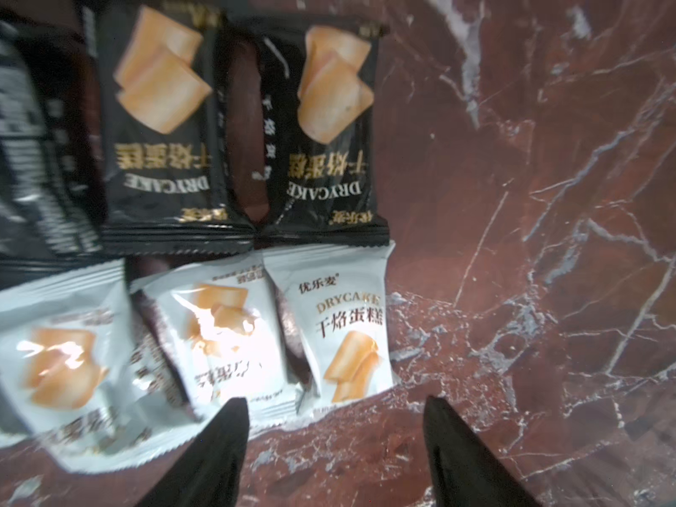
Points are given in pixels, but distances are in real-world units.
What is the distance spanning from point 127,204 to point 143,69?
0.133 feet

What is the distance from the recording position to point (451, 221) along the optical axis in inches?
5.52

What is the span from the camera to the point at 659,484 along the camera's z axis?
0.829ft

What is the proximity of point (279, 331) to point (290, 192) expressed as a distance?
5.8 centimetres

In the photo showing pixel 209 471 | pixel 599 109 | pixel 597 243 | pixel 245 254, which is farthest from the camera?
pixel 597 243

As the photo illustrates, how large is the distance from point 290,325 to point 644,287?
21.9 cm

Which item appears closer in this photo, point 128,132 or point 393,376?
point 128,132

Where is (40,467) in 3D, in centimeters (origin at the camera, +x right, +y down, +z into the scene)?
(-14.2, 9.6, 13.5)

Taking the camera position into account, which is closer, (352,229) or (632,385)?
(352,229)

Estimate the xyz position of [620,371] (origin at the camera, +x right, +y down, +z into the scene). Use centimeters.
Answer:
(19.4, 7.6, 19.9)

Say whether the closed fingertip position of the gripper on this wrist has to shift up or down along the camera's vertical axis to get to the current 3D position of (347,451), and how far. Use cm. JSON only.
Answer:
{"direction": "down", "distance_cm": 6.0}

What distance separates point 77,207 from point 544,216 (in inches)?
8.04

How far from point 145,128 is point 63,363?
0.087 meters

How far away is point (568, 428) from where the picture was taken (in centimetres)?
20.6

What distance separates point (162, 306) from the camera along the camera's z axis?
0.356 feet

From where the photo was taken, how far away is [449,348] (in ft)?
0.536

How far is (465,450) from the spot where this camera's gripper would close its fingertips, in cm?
4.0

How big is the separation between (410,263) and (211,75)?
10.9 centimetres

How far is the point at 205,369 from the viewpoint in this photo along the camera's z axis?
0.397 ft

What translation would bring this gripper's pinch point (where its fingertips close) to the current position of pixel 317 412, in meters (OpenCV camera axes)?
(-0.011, 0.033, 0.063)

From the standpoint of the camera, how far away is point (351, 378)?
0.130 meters

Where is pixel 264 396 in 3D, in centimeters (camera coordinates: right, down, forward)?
(-3.4, 6.1, 13.2)

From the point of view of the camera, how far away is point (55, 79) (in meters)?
0.086

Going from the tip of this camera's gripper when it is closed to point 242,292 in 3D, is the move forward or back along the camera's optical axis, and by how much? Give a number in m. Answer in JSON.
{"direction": "forward", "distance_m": 0.018}

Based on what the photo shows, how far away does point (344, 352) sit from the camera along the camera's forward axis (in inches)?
4.91

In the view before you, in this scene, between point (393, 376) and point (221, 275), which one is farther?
point (393, 376)

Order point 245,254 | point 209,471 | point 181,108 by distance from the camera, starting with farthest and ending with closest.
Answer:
point 245,254, point 181,108, point 209,471
